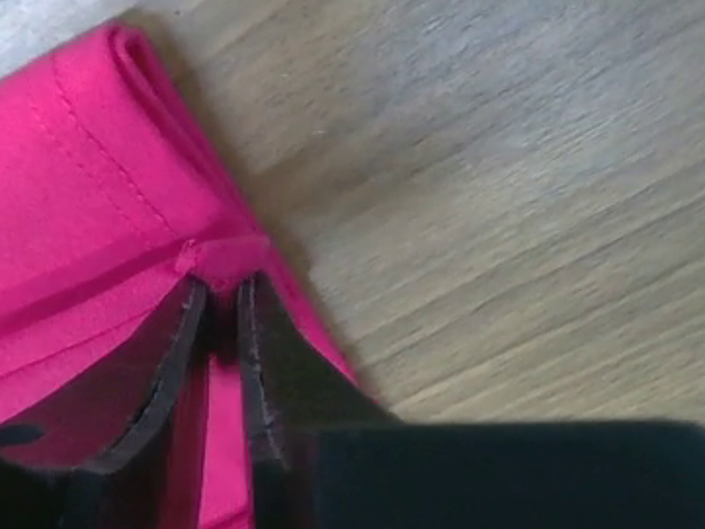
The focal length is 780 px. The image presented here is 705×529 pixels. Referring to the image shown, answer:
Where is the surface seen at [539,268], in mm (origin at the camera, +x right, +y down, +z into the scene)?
(40, 0, 176)

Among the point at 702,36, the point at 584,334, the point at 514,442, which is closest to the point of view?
the point at 514,442

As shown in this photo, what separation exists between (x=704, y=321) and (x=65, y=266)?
14.3cm

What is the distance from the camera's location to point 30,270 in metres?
0.165

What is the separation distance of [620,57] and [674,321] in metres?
0.064

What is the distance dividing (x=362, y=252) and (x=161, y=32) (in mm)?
64

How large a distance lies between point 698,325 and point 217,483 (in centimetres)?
11.4

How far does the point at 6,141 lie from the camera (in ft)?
0.492

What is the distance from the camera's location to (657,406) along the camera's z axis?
0.195 m

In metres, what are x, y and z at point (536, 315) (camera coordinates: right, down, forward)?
(0.041, 0.011, 0.182)

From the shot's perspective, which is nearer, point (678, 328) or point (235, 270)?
point (235, 270)

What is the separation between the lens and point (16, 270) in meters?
0.165

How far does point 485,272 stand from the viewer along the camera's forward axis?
6.93 inches

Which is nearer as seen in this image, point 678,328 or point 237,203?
point 237,203

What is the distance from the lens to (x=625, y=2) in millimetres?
149

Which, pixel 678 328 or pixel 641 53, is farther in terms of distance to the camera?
pixel 678 328

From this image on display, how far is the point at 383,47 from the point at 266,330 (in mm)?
65

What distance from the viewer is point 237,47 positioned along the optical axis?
0.149m

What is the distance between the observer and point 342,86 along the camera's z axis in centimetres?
15.4

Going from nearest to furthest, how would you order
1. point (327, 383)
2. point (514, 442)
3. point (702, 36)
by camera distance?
point (514, 442) → point (327, 383) → point (702, 36)

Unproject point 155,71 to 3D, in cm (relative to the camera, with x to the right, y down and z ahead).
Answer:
(-3.9, -3.8, 14.6)

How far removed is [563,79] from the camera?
0.156 meters
